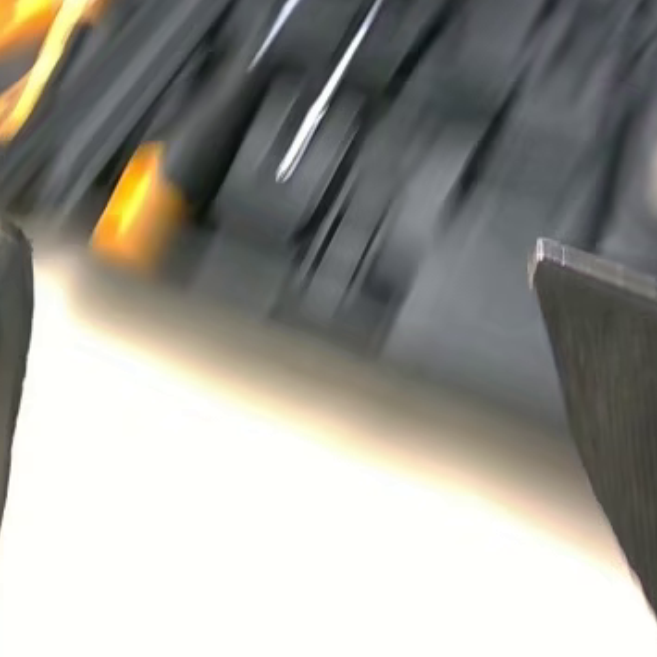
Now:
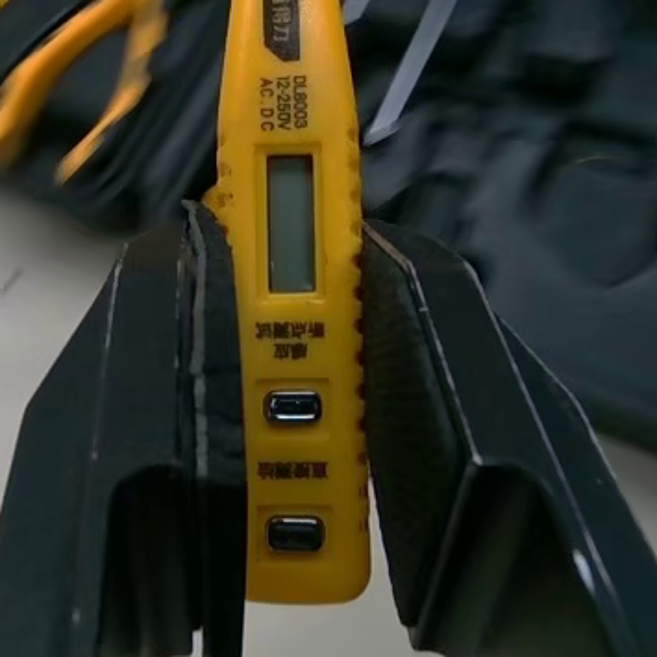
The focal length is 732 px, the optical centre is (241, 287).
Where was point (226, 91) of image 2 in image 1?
moved
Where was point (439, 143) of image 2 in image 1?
[362, 157]
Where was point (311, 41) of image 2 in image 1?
moved
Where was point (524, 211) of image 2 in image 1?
[450, 225]
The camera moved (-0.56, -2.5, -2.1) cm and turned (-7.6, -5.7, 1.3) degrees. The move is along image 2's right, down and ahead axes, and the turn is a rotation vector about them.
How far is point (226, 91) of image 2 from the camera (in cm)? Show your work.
In image 1: it moved, so can't triangulate
Depth ≈ 9.2 cm
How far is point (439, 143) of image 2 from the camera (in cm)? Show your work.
In image 1: (362, 157)
Lens distortion: small
With the camera's turn undone = (362, 157) rotated by (7.6, 5.7, -1.3) degrees = (440, 46)
Disparity in y = 46 - 143 = -97 px
Pixels from centre = 46 - 287 = -241 px
Depth = (focal length · move down - pixels from centre · move ahead) / disparity = (732 · (-2.5) - (-241) · (-2.1)) / (-97) = (-1830 - 506.1) / (-97) = -2336.1 / (-97) = 24.1 cm
